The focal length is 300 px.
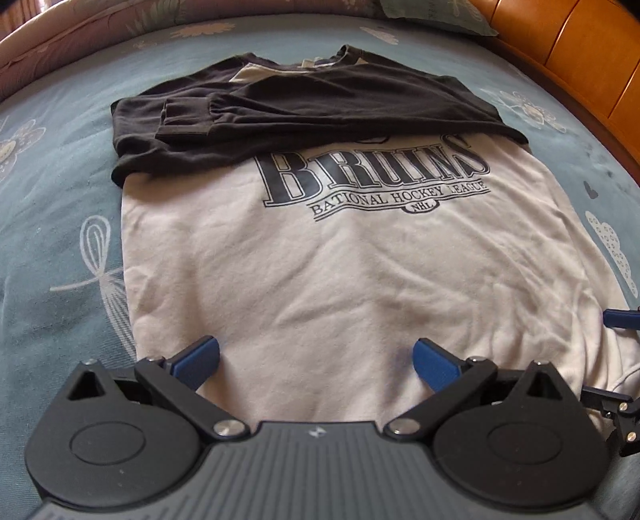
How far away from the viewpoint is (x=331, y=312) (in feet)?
0.533

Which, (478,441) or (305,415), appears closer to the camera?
(478,441)

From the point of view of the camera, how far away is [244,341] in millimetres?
151

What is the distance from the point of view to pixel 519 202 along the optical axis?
0.779 feet

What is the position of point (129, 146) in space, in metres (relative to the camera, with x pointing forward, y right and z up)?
(0.197, -0.156, 0.103)

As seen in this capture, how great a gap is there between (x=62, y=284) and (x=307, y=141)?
22.4 cm

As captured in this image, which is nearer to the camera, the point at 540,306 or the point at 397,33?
the point at 540,306

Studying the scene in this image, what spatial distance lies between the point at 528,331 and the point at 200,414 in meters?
0.207

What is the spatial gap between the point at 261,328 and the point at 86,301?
11.8cm

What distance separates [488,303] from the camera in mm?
175

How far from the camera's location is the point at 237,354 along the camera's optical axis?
5.77 inches

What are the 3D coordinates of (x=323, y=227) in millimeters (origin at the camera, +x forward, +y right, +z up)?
(191, 4, 28)

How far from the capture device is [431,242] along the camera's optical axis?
0.647ft

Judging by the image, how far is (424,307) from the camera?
0.556ft

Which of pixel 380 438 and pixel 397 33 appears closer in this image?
pixel 380 438

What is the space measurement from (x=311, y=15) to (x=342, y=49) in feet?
1.390

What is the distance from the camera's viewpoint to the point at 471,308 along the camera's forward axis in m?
0.172

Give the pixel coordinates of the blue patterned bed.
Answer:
(60, 207)
